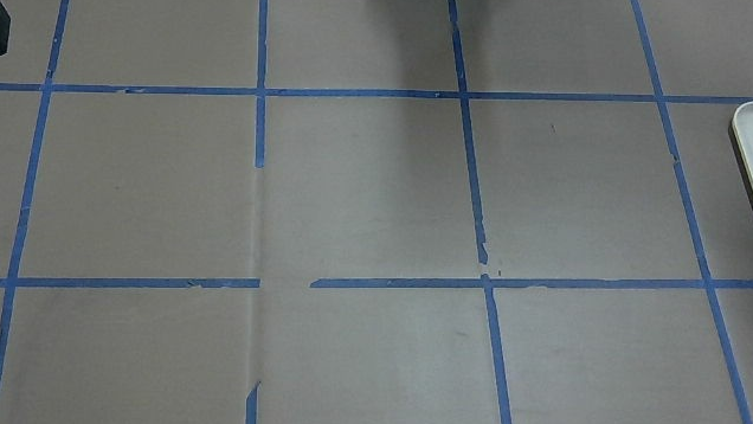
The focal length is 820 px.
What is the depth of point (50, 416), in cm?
77.7
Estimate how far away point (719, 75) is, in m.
1.014
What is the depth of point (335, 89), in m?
0.982
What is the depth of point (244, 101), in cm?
95.9
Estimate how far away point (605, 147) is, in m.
0.953
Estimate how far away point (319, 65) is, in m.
0.993
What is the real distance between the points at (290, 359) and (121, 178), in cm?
27.5
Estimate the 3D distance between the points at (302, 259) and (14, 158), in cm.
33.9
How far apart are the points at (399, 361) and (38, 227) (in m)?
0.401
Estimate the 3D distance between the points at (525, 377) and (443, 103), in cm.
33.1
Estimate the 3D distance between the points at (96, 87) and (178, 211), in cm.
19.0
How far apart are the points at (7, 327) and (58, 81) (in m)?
0.299
